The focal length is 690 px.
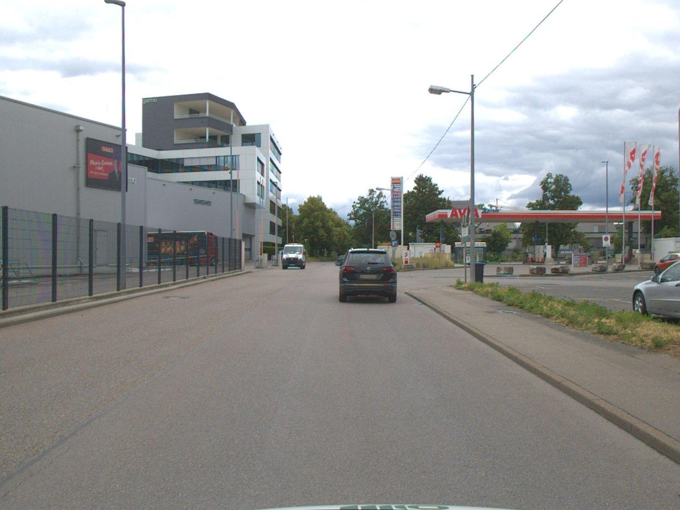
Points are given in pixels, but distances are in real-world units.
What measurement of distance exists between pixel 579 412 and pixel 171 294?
1945 centimetres

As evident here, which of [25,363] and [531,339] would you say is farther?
[531,339]

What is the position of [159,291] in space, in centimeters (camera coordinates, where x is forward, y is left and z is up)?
(2550, 665, -128)

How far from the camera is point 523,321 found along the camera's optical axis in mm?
14369

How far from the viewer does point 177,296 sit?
79.0ft

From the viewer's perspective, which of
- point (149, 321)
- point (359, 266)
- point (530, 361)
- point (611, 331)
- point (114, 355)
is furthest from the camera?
point (359, 266)

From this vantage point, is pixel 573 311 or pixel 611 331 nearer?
pixel 611 331

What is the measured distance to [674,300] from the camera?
46.1 ft

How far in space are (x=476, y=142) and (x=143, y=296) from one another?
1383 cm

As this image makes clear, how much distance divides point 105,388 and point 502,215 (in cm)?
6697

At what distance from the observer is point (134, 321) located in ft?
49.8

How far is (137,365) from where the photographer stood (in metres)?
9.53

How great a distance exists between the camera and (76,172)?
4362 centimetres

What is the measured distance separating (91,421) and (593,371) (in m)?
5.95

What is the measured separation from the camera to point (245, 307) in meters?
19.1

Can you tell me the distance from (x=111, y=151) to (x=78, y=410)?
140ft

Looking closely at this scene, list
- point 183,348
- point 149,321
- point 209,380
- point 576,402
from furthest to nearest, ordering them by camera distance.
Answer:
point 149,321, point 183,348, point 209,380, point 576,402

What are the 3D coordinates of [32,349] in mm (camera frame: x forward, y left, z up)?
(10856, 4793, -1403)

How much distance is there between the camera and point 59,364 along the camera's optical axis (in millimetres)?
9388

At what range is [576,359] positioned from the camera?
30.9 feet

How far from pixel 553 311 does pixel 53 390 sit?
11.3 m

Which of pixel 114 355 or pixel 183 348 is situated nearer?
pixel 114 355

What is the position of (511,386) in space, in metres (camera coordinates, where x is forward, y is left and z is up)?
(8.08, -2.02, -1.49)
